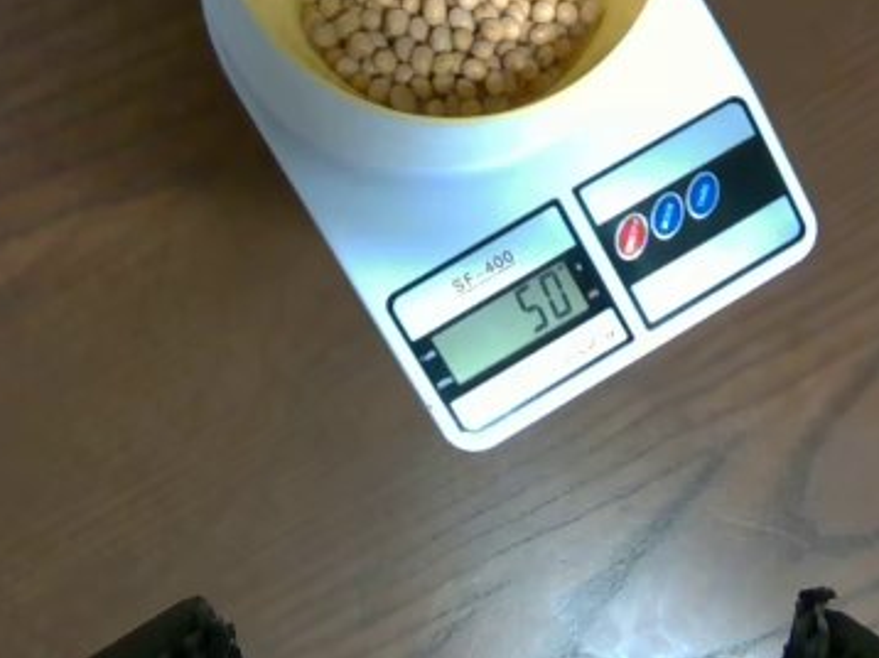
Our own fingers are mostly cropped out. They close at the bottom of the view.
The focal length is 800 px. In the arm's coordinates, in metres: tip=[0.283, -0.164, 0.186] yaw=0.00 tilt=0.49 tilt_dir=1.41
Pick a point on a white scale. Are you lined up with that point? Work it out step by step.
White scale: pixel (546, 236)
Where the gripper would land: (468, 481)
Offset right in the picture ≈ 0.025 m
Offset up in the picture ≈ 0.084 m
Picture right, in the arm's axes = (cos(yaw), sin(yaw)) = (cos(0.00), sin(0.00)) = (1.000, 0.000)
Picture up, in the arm's axes = (-sin(yaw), cos(yaw)) = (0.000, 1.000)
Move = offset right * picture right + offset up * picture up = 0.025 * (1.000, 0.000) + 0.084 * (0.000, 1.000) = (0.025, 0.084) m
Goal = tip + move = (0.283, -0.164) + (0.025, 0.084) = (0.308, -0.080) m
Distance to move = sqrt(0.025^2 + 0.084^2) = 0.088 m
Lined up (within 0.02 m)? 0.088 >= 0.02, so no
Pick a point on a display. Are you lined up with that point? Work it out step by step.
Display: pixel (541, 303)
Where the gripper would land: (468, 481)
Offset right in the picture ≈ 0.024 m
Offset up in the picture ≈ 0.062 m
Picture right, in the arm's axes = (cos(yaw), sin(yaw)) = (cos(0.00), sin(0.00)) = (1.000, 0.000)
Picture up, in the arm's axes = (-sin(yaw), cos(yaw)) = (0.000, 1.000)
Move = offset right * picture right + offset up * picture up = 0.024 * (1.000, 0.000) + 0.062 * (0.000, 1.000) = (0.024, 0.062) m
Goal = tip + move = (0.283, -0.164) + (0.024, 0.062) = (0.307, -0.102) m
Distance to move = sqrt(0.024^2 + 0.062^2) = 0.066 m
Lined up (within 0.02 m)? 0.066 >= 0.02, so no
